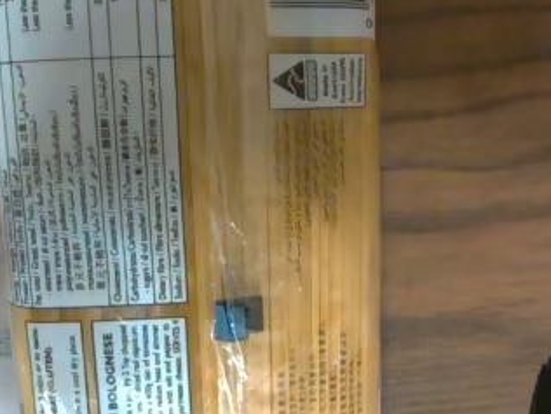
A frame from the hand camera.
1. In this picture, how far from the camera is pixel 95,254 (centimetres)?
Around 10.8 cm.
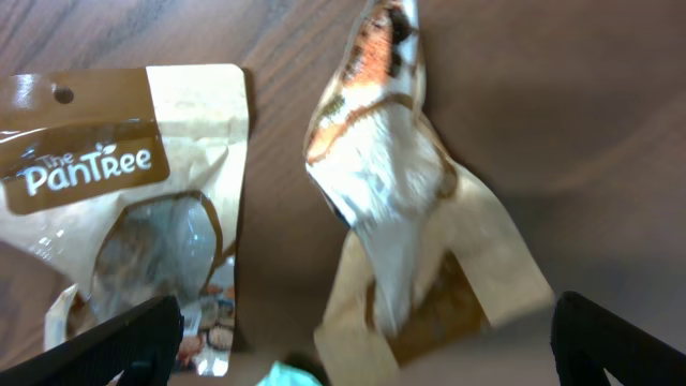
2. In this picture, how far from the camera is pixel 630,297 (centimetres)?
Around 28.4 cm.
